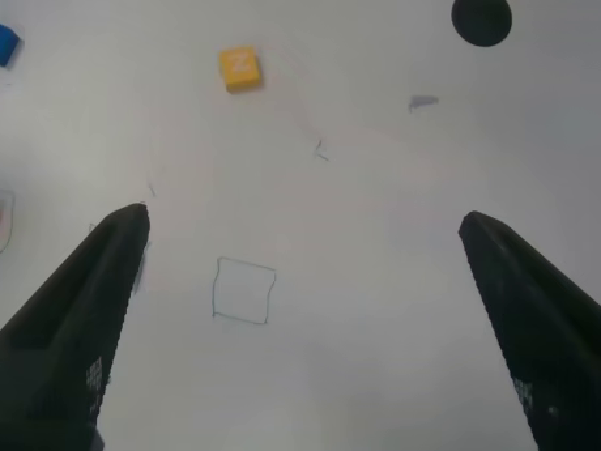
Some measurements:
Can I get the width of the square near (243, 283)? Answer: About 4.7 cm
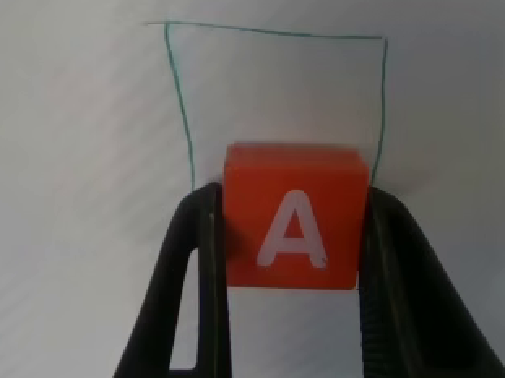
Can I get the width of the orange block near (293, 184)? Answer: About 2.9 cm
